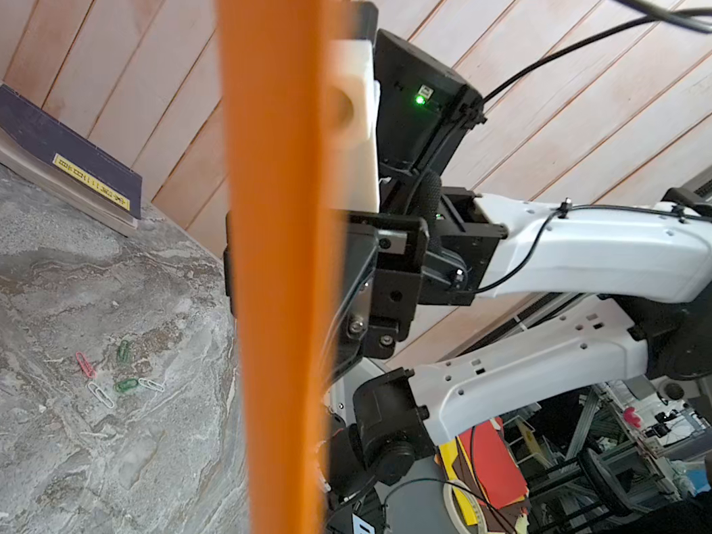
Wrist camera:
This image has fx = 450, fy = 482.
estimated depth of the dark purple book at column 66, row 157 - 47 centimetres
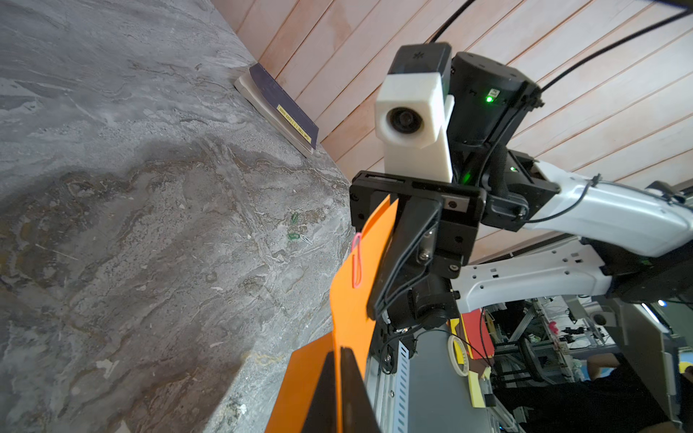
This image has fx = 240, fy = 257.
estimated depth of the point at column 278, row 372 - 28 centimetres
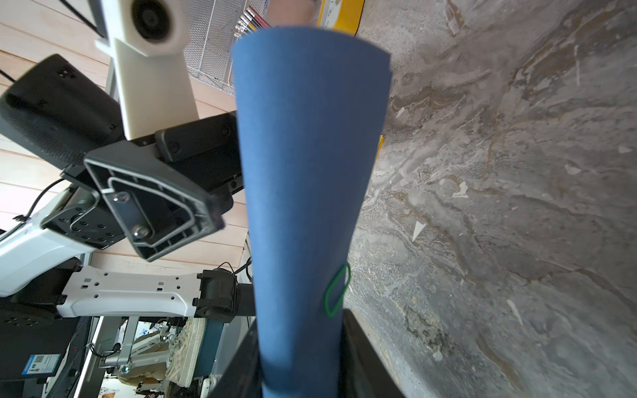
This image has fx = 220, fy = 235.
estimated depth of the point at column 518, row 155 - 16 centimetres
